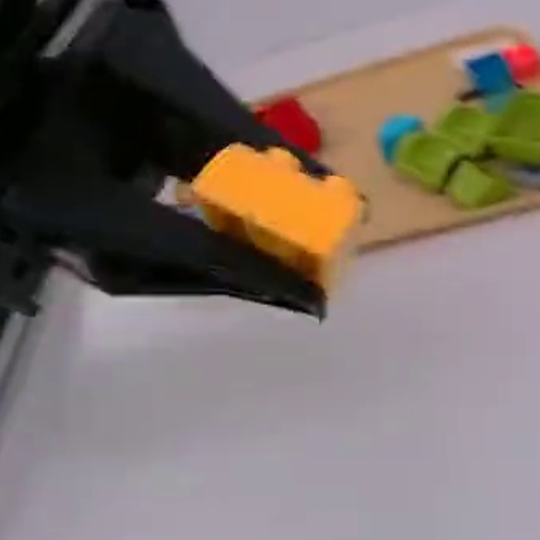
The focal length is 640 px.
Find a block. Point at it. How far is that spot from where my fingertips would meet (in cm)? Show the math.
Where the fingertips would meet: at (261, 415), depth ≈ 9.5 cm
Block: at (400, 126), depth ≈ 55.7 cm
Forward = object depth − fingertip depth = 55.7 − 9.5 = 46.2 cm
Right of the fingertips ≈ 12.6 cm
Down from the fingertips ≈ -8.5 cm
Distance = √(forward² + right² + down²) = √(46.2² + 12.6² + (-8.5)²) = 48.6 cm
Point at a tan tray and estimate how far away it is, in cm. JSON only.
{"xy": [421, 83], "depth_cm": 65.3}
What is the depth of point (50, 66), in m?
0.167
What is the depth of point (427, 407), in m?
0.388
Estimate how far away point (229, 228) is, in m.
0.140
